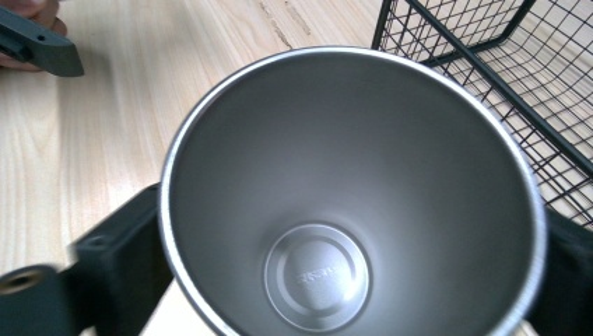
Prompt: Find the distance between the cup @ (350, 195) and the camera. Measure in mm. Answer in a sentence.
Response: The camera is 117 millimetres from the cup @ (350, 195).

Prompt: Tell me how far into the scene point (315, 65) sits, measured from the camera. Measure in mm. Answer in a sentence.
Response: I'd say 85 millimetres.

Prompt: Which sits further from the lens, point (21, 220) or point (239, 52)? Answer in a sentence.
Response: Point (239, 52) is the farther one.

Prompt: Quick one: point (329, 175) or point (94, 90), which is farther out from the camera? Answer in a sentence.
Response: Point (94, 90) is deeper.

Prompt: How far is point (239, 52) from the cup @ (350, 195)? Measure in mm. Tell me briefly.
Response: roughly 192 millimetres

Prompt: How far does point (336, 97) lie from the point of view of this shot? Measure in mm. Tell me briefly.
Response: Approximately 92 millimetres.

Prompt: From the camera, how far is point (203, 240)? Measure in mm. Tell me briefly.
Response: 78 millimetres or so.

Prompt: Distance from point (315, 65) to point (21, 220)? Measure in mm. Tell me briefly.
Response: roughly 202 millimetres

